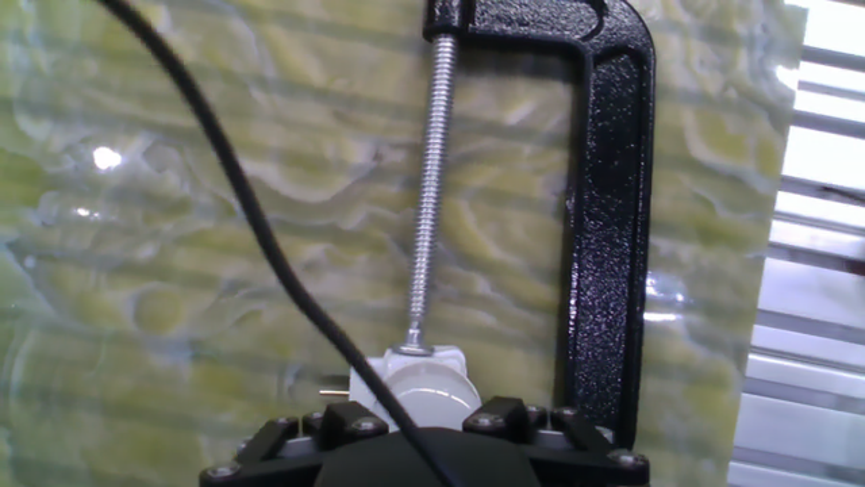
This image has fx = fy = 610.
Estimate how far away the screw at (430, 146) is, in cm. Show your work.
Actual size ≈ 17.3 cm
Edge pixels: (413, 353), (440, 35)
Size in pixels = √((440 - 413)² + (353 - 35)²) = 319 px
Distance from the camera = focal length · actual size / size in pixels = 610 · 17.3 / 319 = 33.1 cm
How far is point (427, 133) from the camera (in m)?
0.335
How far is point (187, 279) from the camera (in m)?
0.349
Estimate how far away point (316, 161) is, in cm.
35.3
